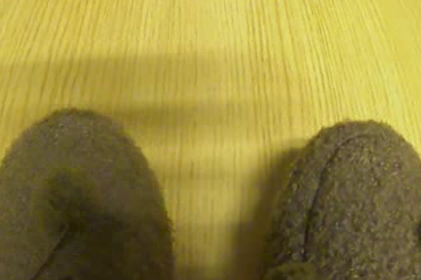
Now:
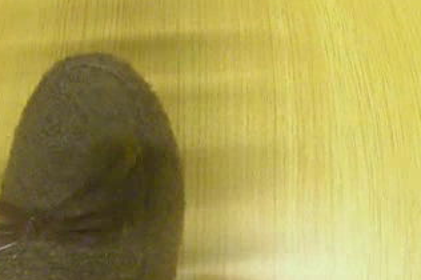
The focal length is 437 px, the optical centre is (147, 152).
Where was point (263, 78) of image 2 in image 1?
out of view
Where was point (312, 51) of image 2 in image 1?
out of view
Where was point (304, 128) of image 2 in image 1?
out of view
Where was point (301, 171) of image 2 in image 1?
out of view
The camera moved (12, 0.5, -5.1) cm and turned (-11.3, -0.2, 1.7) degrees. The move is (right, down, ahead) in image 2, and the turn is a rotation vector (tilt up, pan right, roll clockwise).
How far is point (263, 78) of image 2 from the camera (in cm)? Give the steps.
Match in image 1: out of view, so can't triangulate
Depth by eye ≈ 25.2 cm
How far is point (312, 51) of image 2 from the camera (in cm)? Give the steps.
Match in image 1: out of view, so can't triangulate
Depth by eye ≈ 25.2 cm
